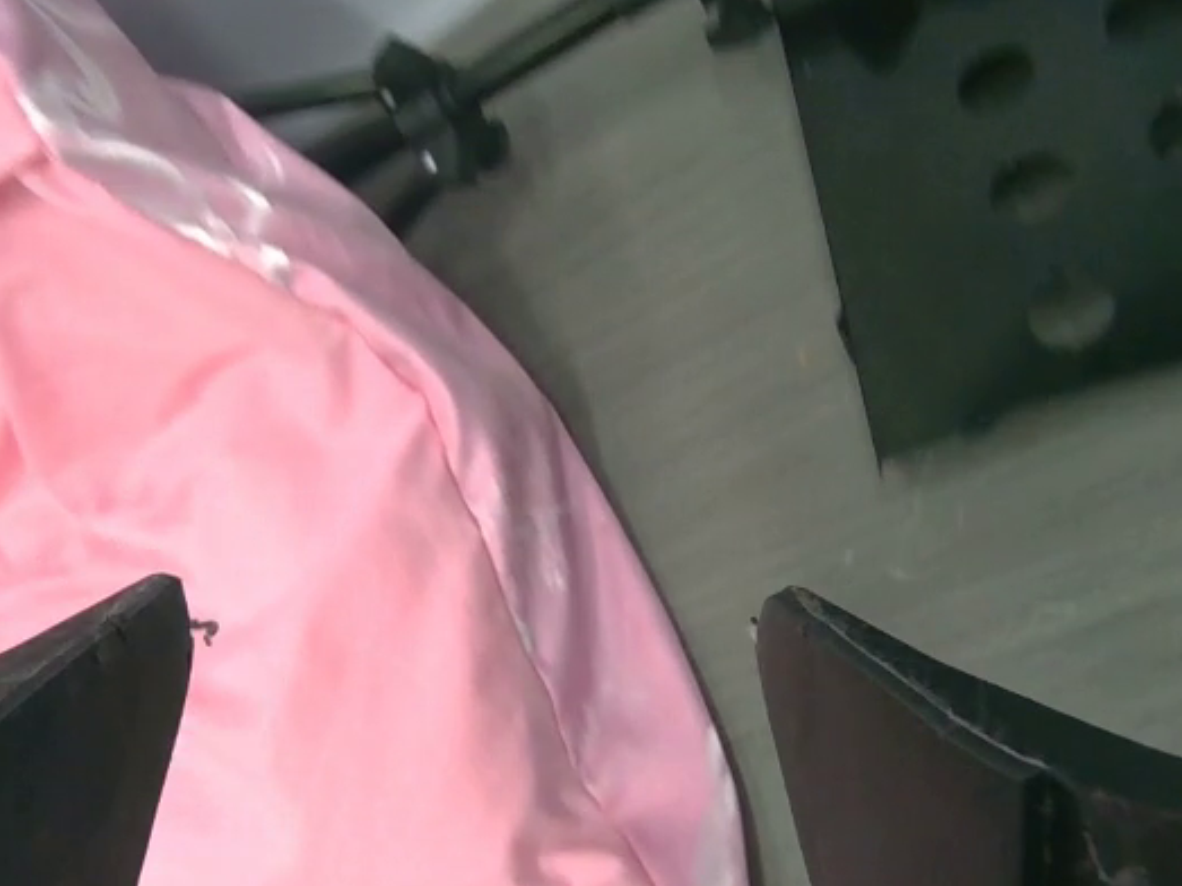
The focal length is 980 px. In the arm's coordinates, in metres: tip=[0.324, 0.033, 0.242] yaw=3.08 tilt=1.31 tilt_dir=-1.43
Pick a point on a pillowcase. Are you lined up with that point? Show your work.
Pillowcase: at (292, 593)
Where the gripper would land if lowered straight down: (898, 742)
Error right in the image ≈ -0.190 m
Error up in the image ≈ 0.061 m
Image right, in the arm's axes = (cos(yaw), sin(yaw)) = (cos(3.08), sin(3.08)) = (-0.998, 0.062)
Image up, in the arm's axes = (-sin(yaw), cos(yaw)) = (-0.062, -0.998)
Move = error right × image right + error up × image up = -0.190 × (-0.998, 0.062) + 0.061 × (-0.062, -0.998) = (0.186, -0.073) m
New position = tip + move = (0.324, 0.033) + (0.186, -0.073) = (0.510, -0.040) m
Distance to move = √(0.186² + (-0.073)²) = 0.200 m
Lined up (within 0.02 m)? 0.200 ≥ 0.02, so no
